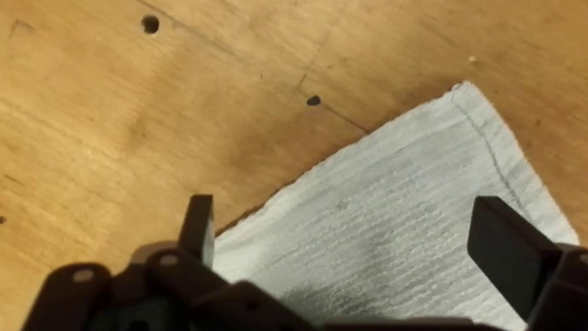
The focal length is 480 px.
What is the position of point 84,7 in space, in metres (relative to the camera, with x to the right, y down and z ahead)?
(-0.106, -0.080, 0.232)

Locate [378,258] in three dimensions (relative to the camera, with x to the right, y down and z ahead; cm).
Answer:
(4.3, 4.8, 25.3)

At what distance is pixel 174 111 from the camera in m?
0.242

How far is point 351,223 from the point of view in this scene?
9.86 inches

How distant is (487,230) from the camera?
0.510ft

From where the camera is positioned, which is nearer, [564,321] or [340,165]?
[564,321]

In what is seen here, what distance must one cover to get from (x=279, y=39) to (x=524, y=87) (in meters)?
0.119

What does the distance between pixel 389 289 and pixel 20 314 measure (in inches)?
8.02

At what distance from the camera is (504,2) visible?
0.231m

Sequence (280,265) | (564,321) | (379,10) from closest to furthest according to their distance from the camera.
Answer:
(564,321) < (379,10) < (280,265)

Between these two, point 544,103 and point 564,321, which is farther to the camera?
point 544,103

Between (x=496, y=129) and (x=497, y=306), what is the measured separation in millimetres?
91

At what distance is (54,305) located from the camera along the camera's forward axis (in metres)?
0.094

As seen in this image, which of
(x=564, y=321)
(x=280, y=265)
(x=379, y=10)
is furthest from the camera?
(x=280, y=265)

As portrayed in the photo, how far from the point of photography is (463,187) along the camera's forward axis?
24.6cm

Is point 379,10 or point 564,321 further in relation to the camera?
point 379,10

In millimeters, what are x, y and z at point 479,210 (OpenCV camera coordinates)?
(59, 15, 161)

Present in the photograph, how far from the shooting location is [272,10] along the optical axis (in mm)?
232

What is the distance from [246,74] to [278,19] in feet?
0.103

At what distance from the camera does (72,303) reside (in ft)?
0.311

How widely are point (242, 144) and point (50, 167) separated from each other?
0.105 meters

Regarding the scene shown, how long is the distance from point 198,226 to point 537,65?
0.615 ft

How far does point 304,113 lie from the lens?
242 mm
